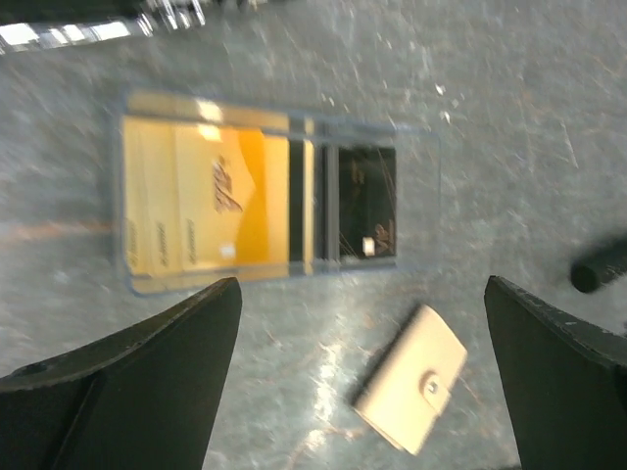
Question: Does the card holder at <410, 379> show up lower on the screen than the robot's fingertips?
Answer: Yes.

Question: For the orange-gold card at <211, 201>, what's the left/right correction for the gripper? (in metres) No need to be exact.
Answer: Left: 0.09 m.

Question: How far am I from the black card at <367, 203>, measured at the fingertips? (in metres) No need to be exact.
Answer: 0.17 m.

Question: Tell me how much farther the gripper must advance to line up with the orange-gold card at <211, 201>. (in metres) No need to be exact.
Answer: 0.10 m.

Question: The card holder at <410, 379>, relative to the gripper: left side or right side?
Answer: Right.

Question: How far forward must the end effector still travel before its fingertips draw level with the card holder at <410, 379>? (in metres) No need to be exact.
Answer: 0.05 m.

